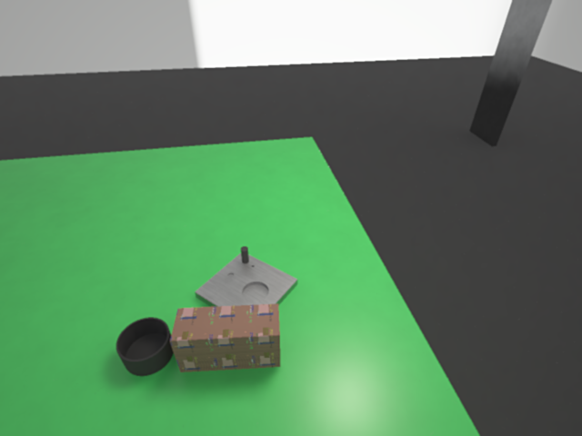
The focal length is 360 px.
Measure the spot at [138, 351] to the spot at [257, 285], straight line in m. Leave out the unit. 0.220
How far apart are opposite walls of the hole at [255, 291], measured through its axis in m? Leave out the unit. 0.048
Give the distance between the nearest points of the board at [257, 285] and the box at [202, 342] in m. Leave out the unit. 0.005
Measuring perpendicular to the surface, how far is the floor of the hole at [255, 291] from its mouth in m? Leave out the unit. 0.008
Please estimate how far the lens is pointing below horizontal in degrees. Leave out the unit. 37
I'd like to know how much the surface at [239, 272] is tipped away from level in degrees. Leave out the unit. 0
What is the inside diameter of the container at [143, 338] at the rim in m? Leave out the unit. 0.070
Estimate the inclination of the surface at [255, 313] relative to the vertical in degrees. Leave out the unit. 90
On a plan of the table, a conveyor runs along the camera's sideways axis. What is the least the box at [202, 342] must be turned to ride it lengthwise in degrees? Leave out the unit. 4
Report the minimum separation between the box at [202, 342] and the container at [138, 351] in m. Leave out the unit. 0.016
